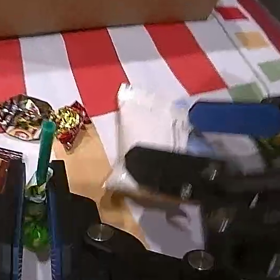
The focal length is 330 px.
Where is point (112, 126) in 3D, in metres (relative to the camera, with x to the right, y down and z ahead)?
(-0.016, -0.007, 0.186)

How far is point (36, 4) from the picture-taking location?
6.78 inches

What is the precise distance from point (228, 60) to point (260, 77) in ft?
0.113

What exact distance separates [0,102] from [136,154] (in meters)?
0.083

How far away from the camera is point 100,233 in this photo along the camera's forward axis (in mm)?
84

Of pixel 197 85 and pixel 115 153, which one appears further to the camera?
pixel 197 85

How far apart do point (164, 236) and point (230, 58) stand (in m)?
0.161

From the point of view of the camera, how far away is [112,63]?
21.1 cm

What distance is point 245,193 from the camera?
102mm

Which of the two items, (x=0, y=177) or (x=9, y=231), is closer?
(x=9, y=231)

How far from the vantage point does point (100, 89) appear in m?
0.197

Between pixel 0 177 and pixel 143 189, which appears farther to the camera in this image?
pixel 143 189

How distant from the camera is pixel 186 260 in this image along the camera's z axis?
0.079 metres

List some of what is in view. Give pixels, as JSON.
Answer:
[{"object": "small green wrapped lollipop", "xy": [39, 204]}]

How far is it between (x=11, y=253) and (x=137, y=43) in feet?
0.612

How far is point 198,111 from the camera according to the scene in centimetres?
18.4

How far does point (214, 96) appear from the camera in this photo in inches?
9.13

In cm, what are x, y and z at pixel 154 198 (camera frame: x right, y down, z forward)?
(0.9, 3.1, 17.2)
